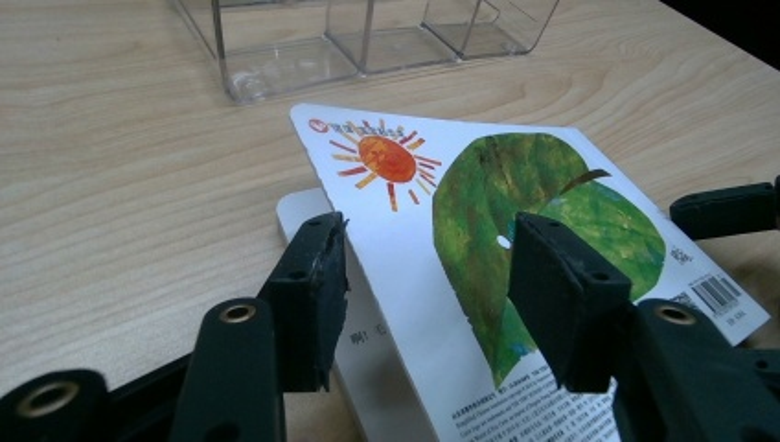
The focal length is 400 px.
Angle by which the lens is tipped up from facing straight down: 40 degrees
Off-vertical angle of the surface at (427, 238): 78 degrees
